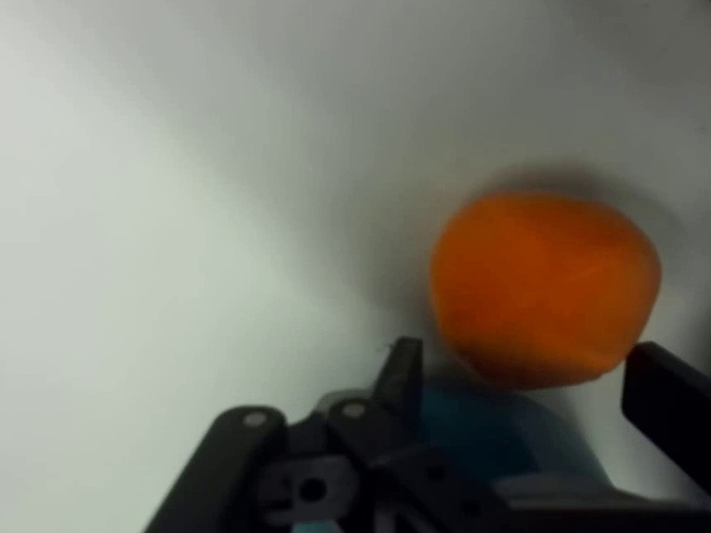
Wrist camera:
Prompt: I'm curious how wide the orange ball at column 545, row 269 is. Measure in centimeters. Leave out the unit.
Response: 5.8

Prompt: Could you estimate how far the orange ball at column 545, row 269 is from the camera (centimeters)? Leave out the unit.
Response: 14.8

